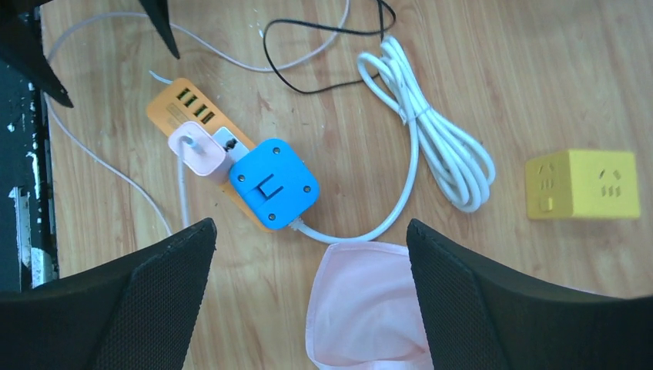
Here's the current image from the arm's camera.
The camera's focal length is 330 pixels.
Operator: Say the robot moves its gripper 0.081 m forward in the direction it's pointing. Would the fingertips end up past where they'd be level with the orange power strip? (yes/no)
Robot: no
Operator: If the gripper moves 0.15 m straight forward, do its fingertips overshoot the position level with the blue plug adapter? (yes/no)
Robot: yes
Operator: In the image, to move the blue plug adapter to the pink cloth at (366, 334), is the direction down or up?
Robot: down
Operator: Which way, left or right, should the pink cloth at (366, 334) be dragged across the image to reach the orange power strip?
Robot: left
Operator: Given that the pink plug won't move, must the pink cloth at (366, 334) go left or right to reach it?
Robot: left
